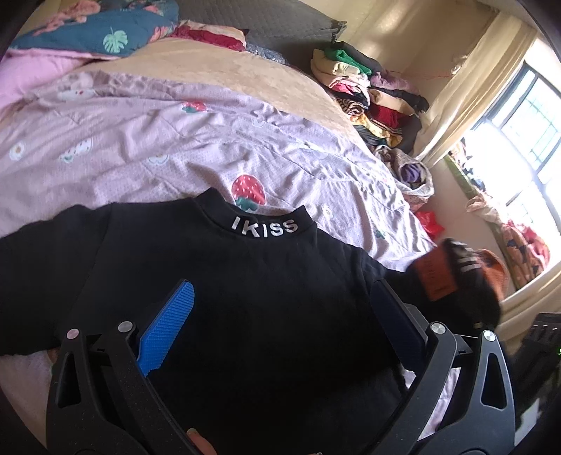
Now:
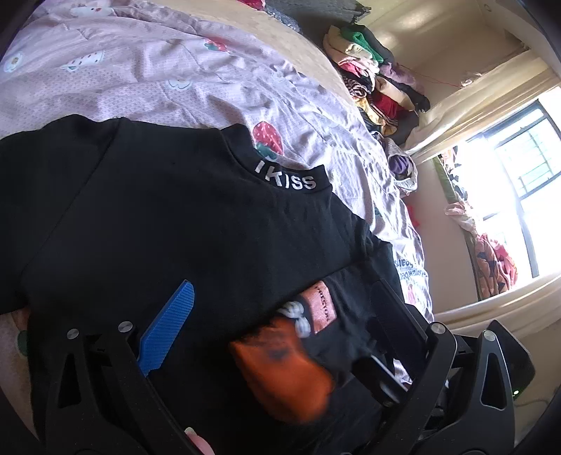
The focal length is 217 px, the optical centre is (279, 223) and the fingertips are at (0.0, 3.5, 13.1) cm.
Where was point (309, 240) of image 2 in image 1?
[293, 282]
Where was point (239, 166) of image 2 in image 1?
[216, 226]
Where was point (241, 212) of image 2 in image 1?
[219, 269]
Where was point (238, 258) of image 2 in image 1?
[219, 308]
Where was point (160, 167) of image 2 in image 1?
[147, 241]
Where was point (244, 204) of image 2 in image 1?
[222, 262]
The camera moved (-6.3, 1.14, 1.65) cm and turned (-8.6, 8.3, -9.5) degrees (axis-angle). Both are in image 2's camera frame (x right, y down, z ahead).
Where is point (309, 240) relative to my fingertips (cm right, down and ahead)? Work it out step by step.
Same point in image 1: (293, 282)
Lens distortion: small
Corrected for the turn = (293, 282) rotated by (8.6, -8.3, 9.5) degrees = (255, 247)
Disparity in x = 255 - 309 = -54 px
Pixels from centre = 255 - 279 = -24 px
Depth = (focal length × move right - pixels from centre × move ahead) / disparity = (217 × (-6.3) - (-24) × 1.65) / (-54) = (-1367.1 - (-39.6)) / (-54) = -1327.5 / (-54) = 24.6 cm
Right of the camera = (x - centre x) × depth / focal length = (309 - 279) × 24.6 / 217 = 3.4 cm
Down from the camera = (y - centre y) × depth / focal length = (240 - 223) × 24.6 / 217 = 1.9 cm
Offset = (right, down, depth) - fingertips = (3.4, 1.9, 24.6) - (0.0, 3.5, 13.1) = (3.4, -1.6, 11.5) cm
Between the fingers? no
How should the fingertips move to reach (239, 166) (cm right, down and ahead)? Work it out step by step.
Same point in image 1: (216, 226)
Lens distortion: small
Corrected for the turn = (216, 226) rotated by (8.6, -8.3, 9.5) degrees = (182, 179)
Disparity in x = 182 - 239 = -57 px
Pixels from centre = 182 - 279 = -97 px
Depth = (focal length × move right - pixels from centre × move ahead) / disparity = (217 × (-6.3) - (-97) × 1.65) / (-57) = (-1367.1 - (-160.05)) / (-57) = -1207.05 / (-57) = 21.2 cm
Right of the camera ≈ -4.1 cm
Down from the camera ≈ -5.8 cm
Offset = (right, down, depth) - fingertips = (-4.1, -5.8, 21.2) - (0.0, 3.5, 13.1) = (-4.1, -9.3, 8.1) cm
Between the fingers? no
